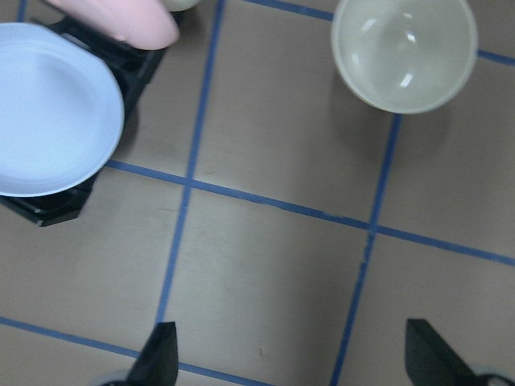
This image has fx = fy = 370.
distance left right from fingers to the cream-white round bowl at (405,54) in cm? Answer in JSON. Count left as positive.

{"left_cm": -16.4}

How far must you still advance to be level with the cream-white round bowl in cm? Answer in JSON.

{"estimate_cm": 32.3}

